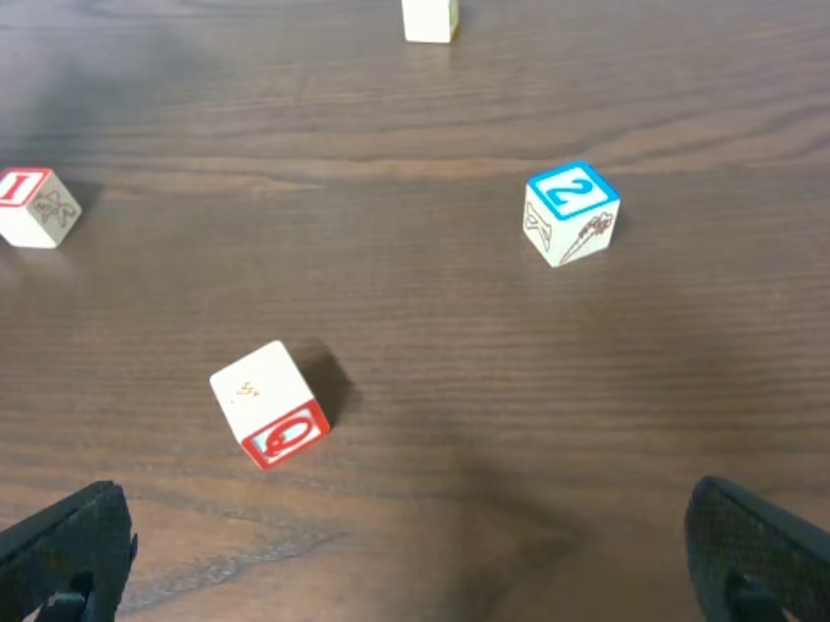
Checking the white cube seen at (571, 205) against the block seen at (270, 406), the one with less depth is the block.
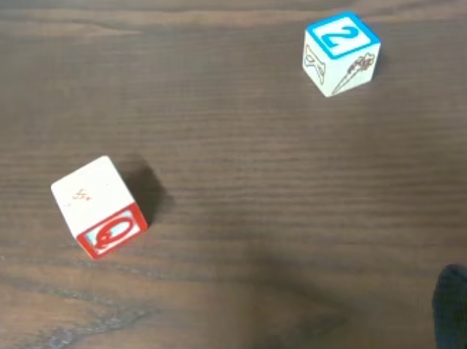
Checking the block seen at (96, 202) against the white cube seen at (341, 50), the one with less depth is the block.
